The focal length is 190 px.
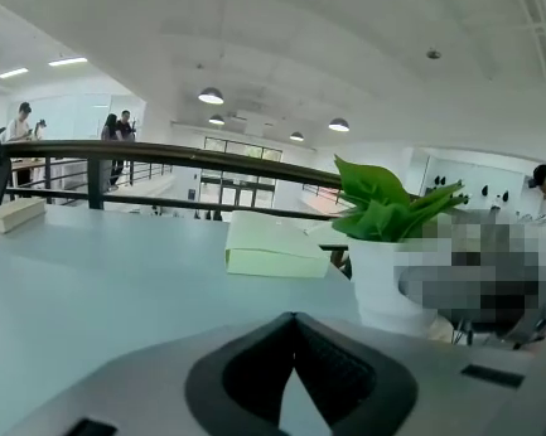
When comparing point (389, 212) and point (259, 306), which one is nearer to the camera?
point (389, 212)

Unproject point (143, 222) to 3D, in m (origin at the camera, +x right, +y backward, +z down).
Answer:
(-0.441, -0.583, 0.015)

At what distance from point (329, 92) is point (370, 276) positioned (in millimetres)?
5712

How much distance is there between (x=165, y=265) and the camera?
1.291 ft

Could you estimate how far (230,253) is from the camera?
39.1cm

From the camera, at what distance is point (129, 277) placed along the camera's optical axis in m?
0.322

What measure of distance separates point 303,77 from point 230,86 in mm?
2261

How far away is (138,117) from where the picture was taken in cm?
390.3

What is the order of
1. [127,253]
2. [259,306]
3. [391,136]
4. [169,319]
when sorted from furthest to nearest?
1. [391,136]
2. [127,253]
3. [259,306]
4. [169,319]

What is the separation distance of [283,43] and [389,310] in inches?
179.33

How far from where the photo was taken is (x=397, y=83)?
10.452 ft

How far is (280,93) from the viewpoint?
5049mm

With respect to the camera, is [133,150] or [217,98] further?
[217,98]

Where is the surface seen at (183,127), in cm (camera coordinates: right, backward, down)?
(-324.3, -615.0, -321.5)

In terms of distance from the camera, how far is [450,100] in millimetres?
2371

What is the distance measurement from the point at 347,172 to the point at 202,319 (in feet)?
0.980

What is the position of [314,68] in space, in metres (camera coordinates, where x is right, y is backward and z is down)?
(0.890, -3.597, -3.434)

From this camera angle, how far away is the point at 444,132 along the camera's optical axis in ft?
8.651

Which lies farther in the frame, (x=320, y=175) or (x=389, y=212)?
(x=320, y=175)

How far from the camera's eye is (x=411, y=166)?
164.98 inches

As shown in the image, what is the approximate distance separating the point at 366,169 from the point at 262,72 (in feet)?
17.609

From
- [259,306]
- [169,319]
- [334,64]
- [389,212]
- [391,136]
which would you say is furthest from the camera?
[391,136]

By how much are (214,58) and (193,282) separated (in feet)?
17.148
